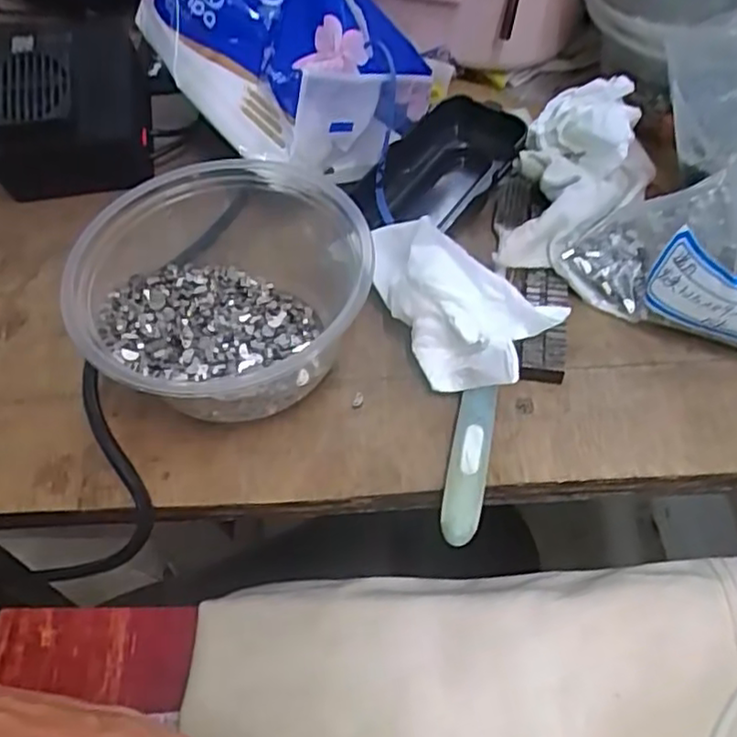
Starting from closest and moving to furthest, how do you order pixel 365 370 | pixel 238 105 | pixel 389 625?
pixel 389 625 → pixel 365 370 → pixel 238 105

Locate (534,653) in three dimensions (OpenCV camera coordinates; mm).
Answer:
(62, 106, 260)

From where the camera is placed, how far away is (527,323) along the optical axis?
284 millimetres

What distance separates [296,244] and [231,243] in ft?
0.104

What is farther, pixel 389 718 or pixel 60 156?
pixel 60 156

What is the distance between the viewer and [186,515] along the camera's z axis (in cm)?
27.5

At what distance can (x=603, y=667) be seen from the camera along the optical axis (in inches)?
10.17

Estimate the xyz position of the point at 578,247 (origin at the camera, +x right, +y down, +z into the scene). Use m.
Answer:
(0.093, -0.053, 0.307)

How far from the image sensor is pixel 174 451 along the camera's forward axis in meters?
0.281

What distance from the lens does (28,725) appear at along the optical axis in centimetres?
20.5

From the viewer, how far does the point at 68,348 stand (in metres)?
0.315

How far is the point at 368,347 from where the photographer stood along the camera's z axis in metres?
0.307

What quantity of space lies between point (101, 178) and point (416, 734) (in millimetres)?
291

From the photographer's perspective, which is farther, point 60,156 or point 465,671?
point 60,156

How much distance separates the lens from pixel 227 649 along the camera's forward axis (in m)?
0.266

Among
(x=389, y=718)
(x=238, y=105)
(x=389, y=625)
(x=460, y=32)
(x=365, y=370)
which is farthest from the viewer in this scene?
(x=460, y=32)

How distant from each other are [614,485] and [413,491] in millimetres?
77

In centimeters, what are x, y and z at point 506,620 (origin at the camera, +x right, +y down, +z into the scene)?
(5.3, 9.7, 26.9)

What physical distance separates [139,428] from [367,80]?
18.0cm

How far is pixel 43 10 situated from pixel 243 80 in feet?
0.551

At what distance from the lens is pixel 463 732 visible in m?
0.240

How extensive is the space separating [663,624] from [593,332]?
0.120m
